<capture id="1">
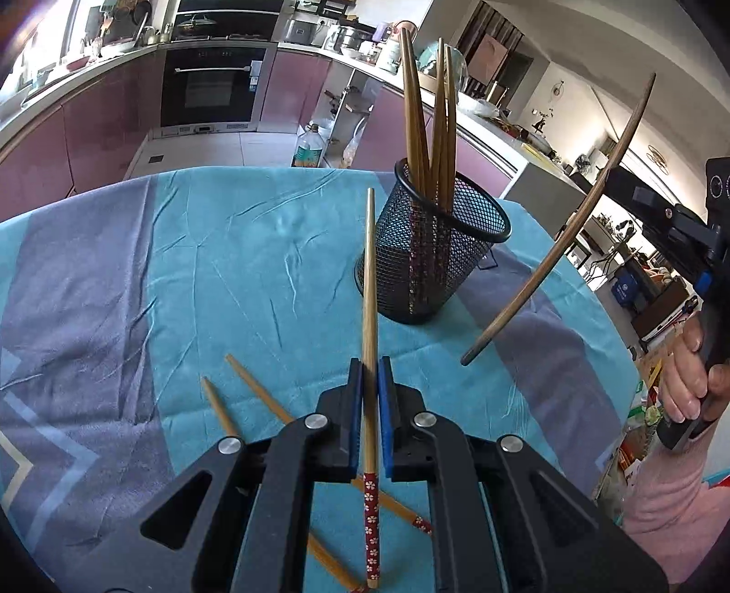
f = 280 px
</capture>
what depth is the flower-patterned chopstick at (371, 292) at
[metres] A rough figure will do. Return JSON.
{"answer_m": 0.15}
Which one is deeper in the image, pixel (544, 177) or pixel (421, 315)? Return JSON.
{"answer": "pixel (544, 177)"}
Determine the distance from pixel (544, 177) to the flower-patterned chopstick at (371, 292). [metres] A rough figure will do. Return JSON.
{"answer_m": 0.81}
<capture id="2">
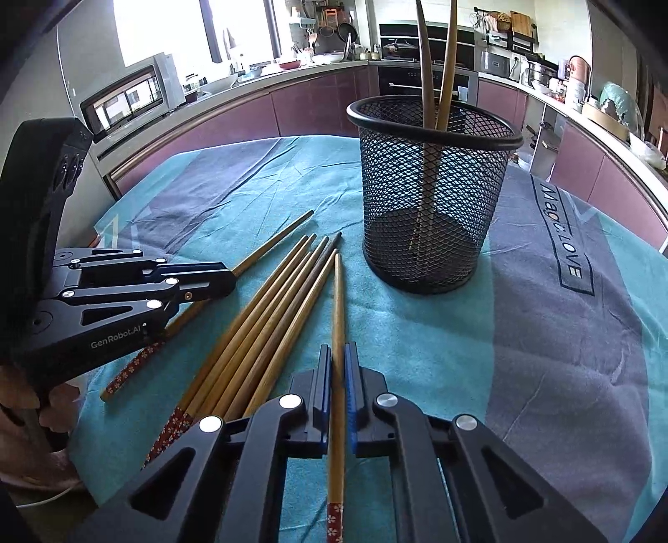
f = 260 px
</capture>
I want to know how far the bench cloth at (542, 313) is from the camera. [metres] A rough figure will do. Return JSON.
{"answer_m": 0.13}
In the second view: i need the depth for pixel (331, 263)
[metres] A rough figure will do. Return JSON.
{"answer_m": 0.17}
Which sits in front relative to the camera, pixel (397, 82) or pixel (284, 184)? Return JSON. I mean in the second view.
{"answer": "pixel (284, 184)"}
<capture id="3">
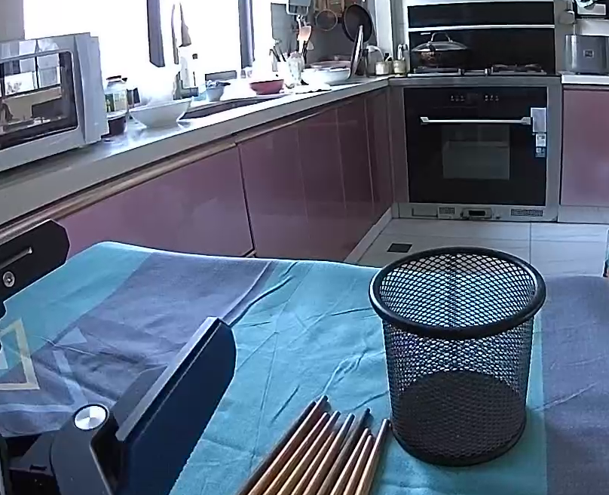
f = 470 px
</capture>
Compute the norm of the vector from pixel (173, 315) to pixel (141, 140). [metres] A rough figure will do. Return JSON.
{"answer_m": 0.65}
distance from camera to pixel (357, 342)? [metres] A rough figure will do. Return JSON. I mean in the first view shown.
{"answer_m": 0.19}
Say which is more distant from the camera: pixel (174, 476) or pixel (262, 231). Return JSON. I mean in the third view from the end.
{"answer": "pixel (262, 231)"}
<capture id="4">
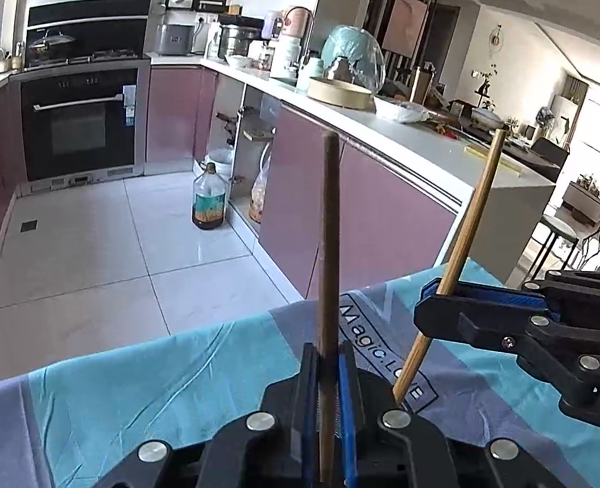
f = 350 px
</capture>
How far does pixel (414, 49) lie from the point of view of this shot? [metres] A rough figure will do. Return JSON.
{"answer_m": 3.23}
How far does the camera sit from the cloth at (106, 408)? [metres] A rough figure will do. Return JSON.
{"answer_m": 0.26}
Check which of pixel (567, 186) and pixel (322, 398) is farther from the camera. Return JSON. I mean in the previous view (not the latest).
{"answer": "pixel (567, 186)"}
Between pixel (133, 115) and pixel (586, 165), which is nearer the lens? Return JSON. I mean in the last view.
{"answer": "pixel (133, 115)"}
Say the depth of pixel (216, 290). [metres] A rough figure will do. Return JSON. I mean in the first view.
{"answer_m": 0.18}
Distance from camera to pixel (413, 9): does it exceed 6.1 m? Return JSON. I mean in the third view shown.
{"answer": false}
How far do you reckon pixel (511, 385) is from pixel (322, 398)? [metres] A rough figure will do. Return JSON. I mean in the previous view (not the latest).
{"answer_m": 0.13}
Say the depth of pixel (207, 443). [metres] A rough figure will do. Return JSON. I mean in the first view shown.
{"answer_m": 0.12}
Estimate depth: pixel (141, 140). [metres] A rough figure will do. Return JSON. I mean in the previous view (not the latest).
{"answer_m": 0.96}
